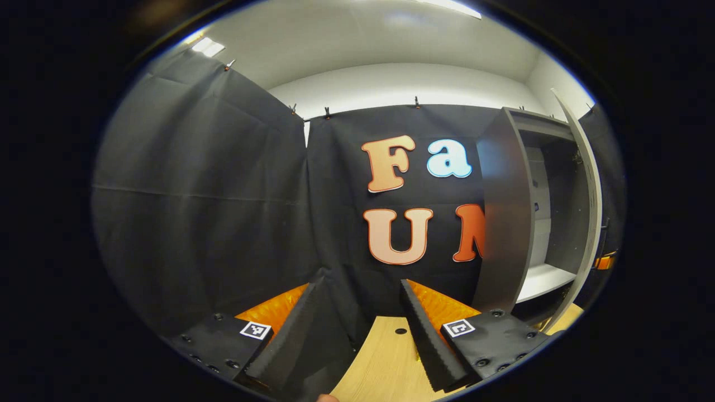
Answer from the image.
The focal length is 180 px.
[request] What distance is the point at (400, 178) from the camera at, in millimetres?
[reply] 881 millimetres
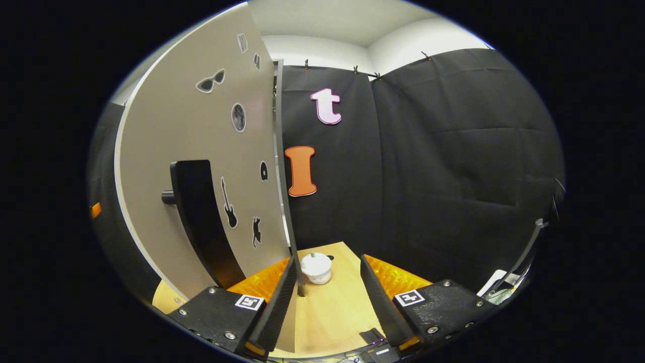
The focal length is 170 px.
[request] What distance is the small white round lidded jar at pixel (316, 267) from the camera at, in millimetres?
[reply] 231 millimetres
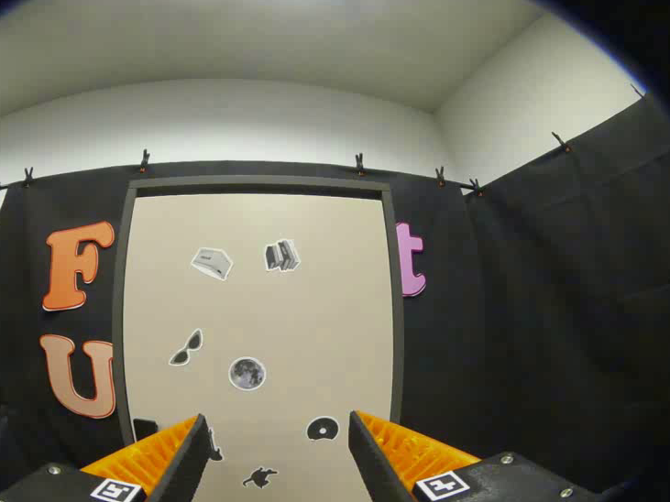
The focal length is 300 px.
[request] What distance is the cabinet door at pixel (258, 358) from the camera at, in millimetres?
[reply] 326 millimetres
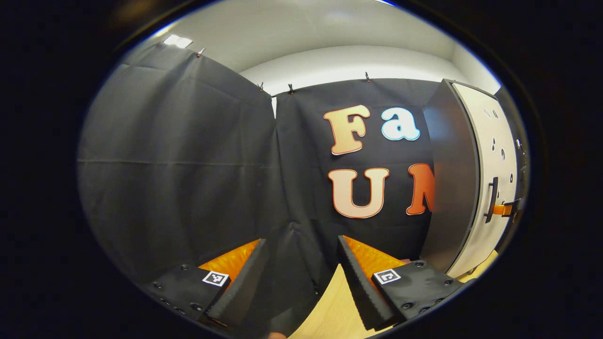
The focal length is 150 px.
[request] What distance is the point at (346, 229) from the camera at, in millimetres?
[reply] 848 millimetres
